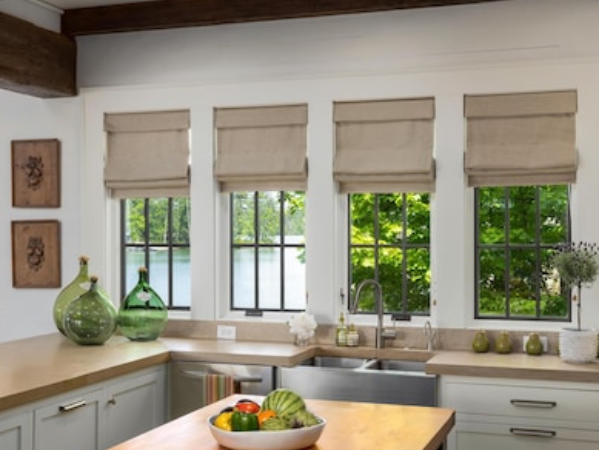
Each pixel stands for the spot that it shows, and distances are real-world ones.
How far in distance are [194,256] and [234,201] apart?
406 millimetres

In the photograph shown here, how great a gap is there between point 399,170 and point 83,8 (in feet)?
6.99

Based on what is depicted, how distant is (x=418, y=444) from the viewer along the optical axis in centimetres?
274

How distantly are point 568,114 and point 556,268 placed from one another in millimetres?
793

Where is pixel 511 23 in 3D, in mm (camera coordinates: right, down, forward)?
(1095, -1036, 4848)

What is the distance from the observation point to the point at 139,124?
551 cm

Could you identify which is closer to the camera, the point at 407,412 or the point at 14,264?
the point at 407,412

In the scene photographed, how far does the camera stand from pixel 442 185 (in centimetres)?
494

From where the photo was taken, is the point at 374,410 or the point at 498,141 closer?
the point at 374,410

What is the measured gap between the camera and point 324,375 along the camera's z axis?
454 centimetres

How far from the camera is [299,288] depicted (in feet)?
17.5

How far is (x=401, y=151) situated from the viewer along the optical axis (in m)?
5.00

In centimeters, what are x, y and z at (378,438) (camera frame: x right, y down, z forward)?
(24, 65, 280)

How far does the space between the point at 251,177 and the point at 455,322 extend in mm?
1401

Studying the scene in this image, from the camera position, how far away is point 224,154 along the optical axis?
5340mm

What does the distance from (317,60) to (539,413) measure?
2.22 meters

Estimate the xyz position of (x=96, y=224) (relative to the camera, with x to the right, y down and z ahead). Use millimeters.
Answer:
(-1235, -5, 5586)

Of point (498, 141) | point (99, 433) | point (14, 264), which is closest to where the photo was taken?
point (99, 433)

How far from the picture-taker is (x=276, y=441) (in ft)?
8.42

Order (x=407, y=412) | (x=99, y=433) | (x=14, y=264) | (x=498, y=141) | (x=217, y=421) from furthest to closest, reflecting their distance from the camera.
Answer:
(x=14, y=264) → (x=498, y=141) → (x=99, y=433) → (x=407, y=412) → (x=217, y=421)

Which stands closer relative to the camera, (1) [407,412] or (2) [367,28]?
(1) [407,412]

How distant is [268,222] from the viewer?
5.40 metres

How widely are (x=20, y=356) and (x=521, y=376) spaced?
93.4 inches
